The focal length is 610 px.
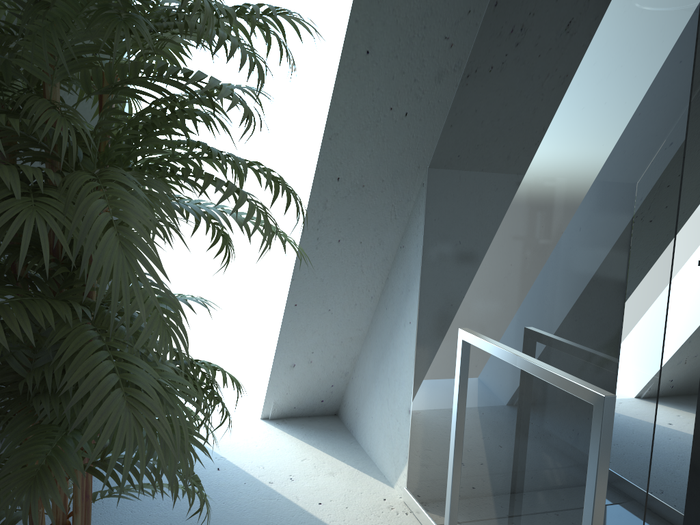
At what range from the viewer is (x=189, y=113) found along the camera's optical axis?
1.18 metres

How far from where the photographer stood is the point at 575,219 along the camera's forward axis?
1511 mm

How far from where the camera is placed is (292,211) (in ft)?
8.64

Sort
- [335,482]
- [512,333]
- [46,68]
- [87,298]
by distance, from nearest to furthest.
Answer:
[46,68] < [87,298] < [512,333] < [335,482]

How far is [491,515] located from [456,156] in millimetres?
1181

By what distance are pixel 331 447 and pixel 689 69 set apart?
2356 mm

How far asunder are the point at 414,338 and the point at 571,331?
98 centimetres

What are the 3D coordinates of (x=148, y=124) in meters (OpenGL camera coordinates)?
(-0.40, 0.27, -1.21)

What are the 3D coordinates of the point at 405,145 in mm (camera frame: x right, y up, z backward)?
(208, 438, -2263)

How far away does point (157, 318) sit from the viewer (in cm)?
105

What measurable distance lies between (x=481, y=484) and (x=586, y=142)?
3.60ft

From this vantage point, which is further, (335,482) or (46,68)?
(335,482)

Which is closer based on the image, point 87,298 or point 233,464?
point 87,298

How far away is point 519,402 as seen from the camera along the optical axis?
5.67ft

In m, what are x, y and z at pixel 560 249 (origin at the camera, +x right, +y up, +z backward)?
(0.54, 0.03, -1.56)

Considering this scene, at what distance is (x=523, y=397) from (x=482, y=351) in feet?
0.82

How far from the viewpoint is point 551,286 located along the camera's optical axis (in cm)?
160

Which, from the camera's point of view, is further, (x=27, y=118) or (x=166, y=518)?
(x=166, y=518)

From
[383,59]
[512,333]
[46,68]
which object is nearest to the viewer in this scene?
[46,68]

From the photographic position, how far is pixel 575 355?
1.50 metres

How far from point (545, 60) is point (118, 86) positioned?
1102 millimetres

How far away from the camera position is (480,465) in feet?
6.32

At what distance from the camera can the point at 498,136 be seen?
1.86 m
